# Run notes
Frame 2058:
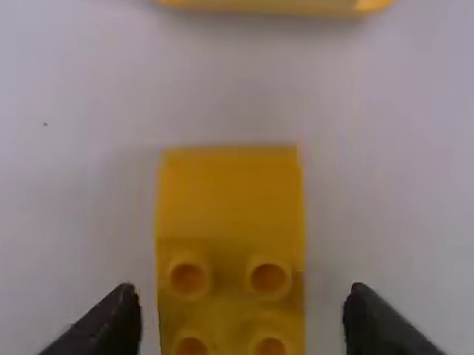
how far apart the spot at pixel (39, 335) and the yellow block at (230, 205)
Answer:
3 in
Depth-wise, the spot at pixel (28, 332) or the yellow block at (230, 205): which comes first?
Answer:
the yellow block at (230, 205)
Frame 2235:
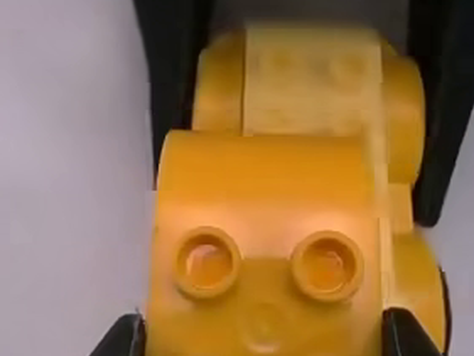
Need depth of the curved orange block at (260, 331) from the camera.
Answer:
4 in
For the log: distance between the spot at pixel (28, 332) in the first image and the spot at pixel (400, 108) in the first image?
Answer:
4 in
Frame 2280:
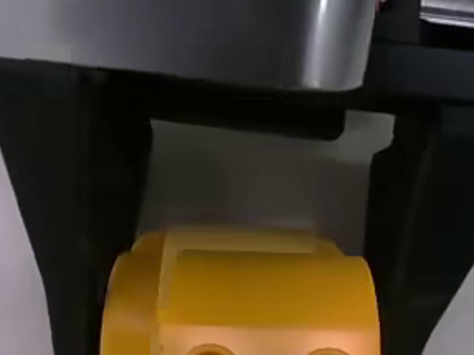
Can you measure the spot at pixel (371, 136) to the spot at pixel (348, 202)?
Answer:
1 in
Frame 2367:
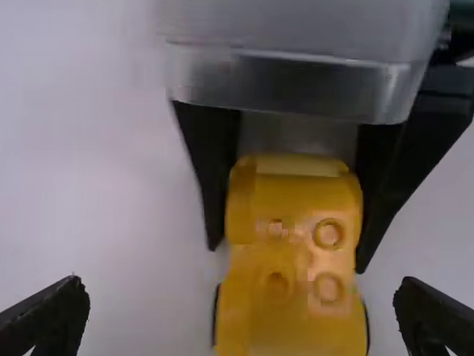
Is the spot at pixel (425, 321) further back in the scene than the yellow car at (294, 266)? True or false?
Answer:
false
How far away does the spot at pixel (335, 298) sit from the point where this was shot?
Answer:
5 in
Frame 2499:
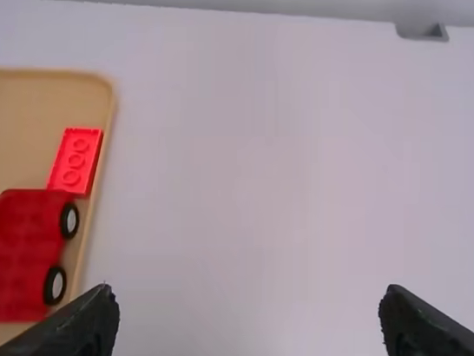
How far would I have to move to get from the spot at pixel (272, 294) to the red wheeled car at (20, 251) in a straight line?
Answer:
7 in
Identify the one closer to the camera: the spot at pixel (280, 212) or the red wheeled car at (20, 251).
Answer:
the red wheeled car at (20, 251)
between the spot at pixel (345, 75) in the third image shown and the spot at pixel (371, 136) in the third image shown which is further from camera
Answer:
the spot at pixel (371, 136) in the third image shown
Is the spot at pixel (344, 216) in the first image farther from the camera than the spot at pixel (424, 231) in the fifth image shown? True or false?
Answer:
false
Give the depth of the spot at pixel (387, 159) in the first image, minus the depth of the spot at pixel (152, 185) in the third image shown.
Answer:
-3 in
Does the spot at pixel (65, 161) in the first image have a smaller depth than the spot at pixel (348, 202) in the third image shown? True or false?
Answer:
true
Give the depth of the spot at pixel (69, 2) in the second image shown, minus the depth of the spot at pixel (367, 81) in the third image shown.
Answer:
4 in
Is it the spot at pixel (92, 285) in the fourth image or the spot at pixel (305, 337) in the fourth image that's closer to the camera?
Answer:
the spot at pixel (305, 337) in the fourth image
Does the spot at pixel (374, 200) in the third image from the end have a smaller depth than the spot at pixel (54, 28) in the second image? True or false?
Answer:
true
